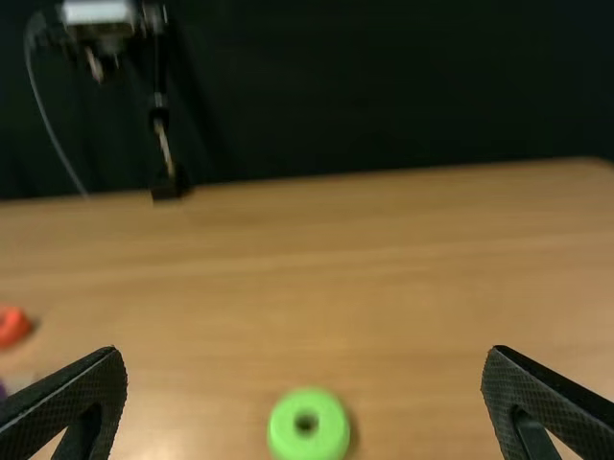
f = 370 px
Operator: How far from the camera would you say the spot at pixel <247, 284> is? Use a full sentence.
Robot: The spot at pixel <247, 284> lies at roughly 40.4 centimeters from the camera.
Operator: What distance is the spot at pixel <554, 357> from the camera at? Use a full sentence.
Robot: The camera is separated from the spot at pixel <554, 357> by 28.9 centimeters.
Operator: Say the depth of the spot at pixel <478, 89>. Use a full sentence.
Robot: The depth of the spot at pixel <478, 89> is 64.4 centimeters.
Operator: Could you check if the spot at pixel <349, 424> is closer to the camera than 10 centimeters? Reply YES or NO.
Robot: NO
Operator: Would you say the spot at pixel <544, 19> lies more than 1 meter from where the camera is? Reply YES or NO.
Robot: NO
